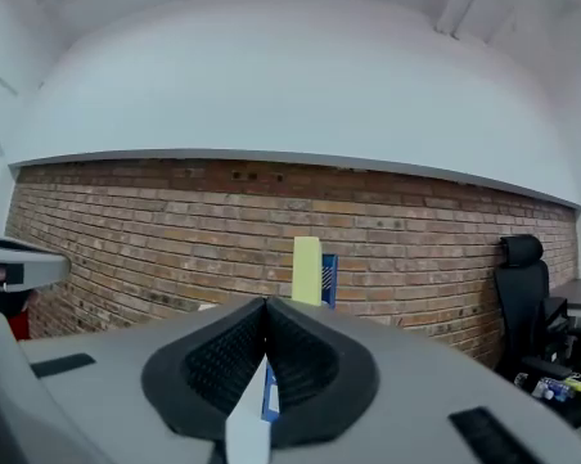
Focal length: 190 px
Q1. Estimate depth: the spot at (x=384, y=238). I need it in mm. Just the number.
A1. 805

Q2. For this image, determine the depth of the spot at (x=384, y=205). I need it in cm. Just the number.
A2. 82.2

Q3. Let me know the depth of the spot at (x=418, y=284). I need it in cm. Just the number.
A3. 78.8

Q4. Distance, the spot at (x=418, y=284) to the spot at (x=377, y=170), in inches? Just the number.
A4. 20.9

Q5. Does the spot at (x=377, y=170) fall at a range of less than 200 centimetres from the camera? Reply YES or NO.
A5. YES

